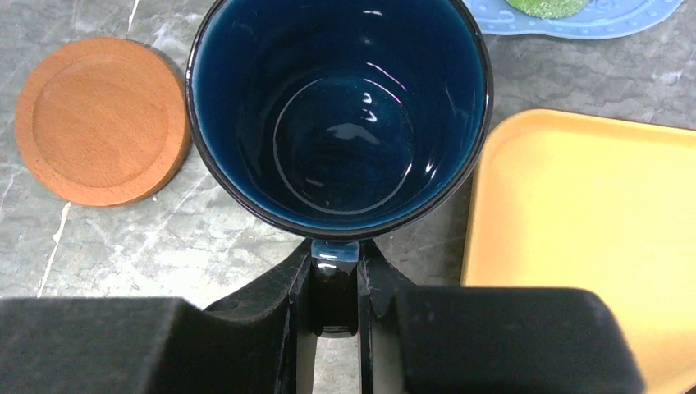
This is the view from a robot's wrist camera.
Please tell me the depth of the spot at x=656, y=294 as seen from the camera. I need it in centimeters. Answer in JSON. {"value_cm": 19.4}
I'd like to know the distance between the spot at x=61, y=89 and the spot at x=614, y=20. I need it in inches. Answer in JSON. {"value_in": 11.5}
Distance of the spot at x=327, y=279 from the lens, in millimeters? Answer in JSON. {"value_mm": 108}
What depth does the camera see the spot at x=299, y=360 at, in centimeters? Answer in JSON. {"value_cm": 9.8}
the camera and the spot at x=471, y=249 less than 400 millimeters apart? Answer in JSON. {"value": true}
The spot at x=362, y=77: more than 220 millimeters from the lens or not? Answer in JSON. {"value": false}
